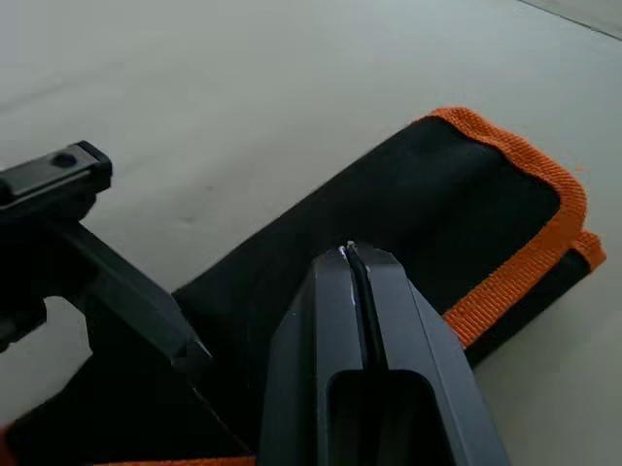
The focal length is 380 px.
Q1. The point at 529,304 or the point at 350,171, which one's closer?
A1. point at 529,304

Q2. Checking: how far is the point at 112,295 from my camera right now in centimeters?
A2. 9.8

Q3. Depth reading at the point at 99,280 in centimeters?
A3. 9.9

